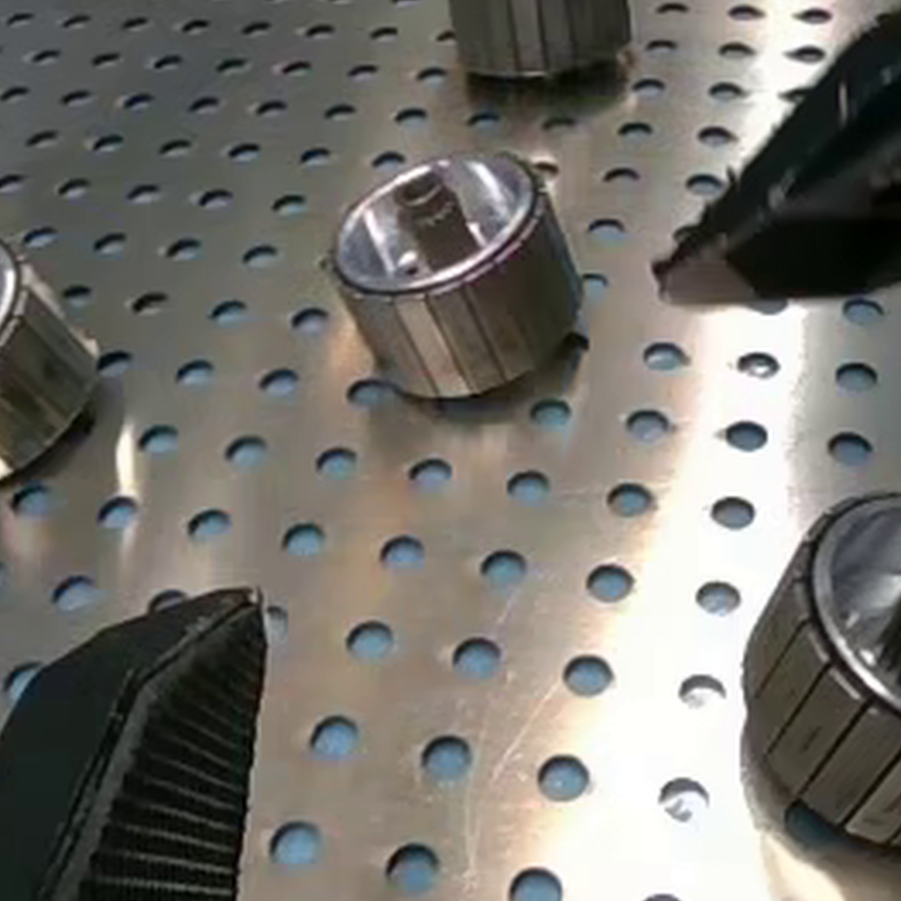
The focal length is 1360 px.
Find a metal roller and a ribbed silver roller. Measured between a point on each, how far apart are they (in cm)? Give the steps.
Metal roller: at (450, 262), depth ~ 21.1 cm
Ribbed silver roller: at (885, 683), depth ~ 14.5 cm
Gap across the image ~ 7.3 cm
Depth gap = 21.1 - 14.5 = 6.6 cm
Total distance = sqrt(gap across the image**2 + depth gap**2) = sqrt(7.3**2 + 6.6**2) = 9.8 cm
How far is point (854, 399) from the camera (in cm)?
20.2
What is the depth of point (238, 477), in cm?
20.6
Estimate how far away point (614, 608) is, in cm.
18.3
